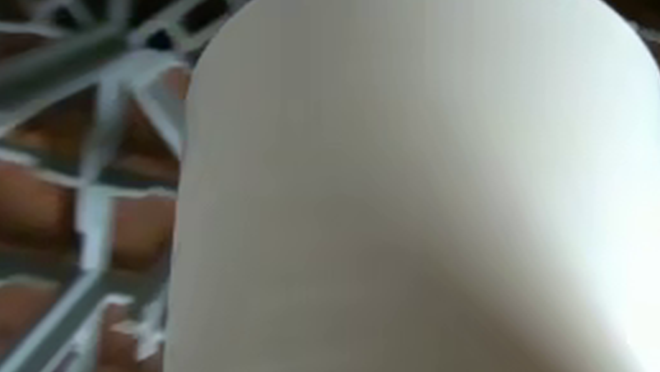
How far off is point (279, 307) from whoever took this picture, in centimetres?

about 8.1 cm

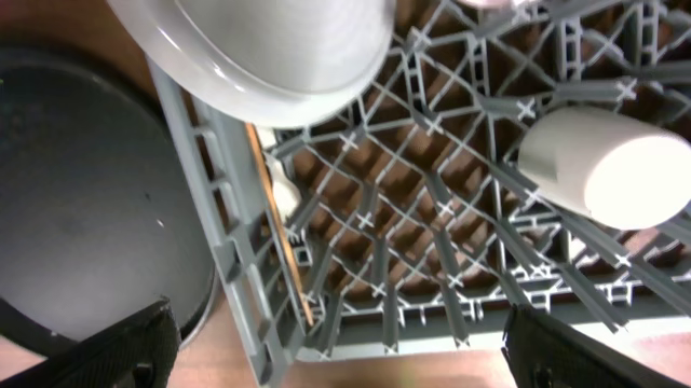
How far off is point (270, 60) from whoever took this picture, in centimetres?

about 17.1 cm

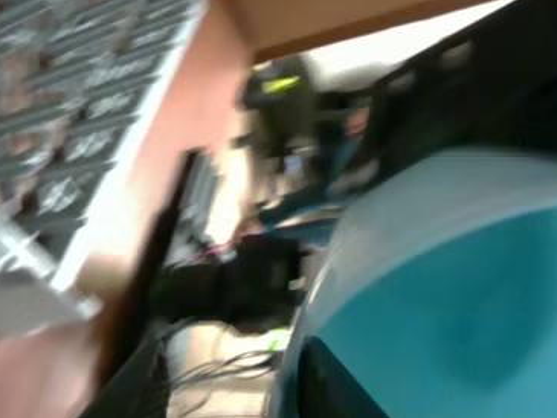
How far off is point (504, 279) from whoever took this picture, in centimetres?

about 13.9 cm

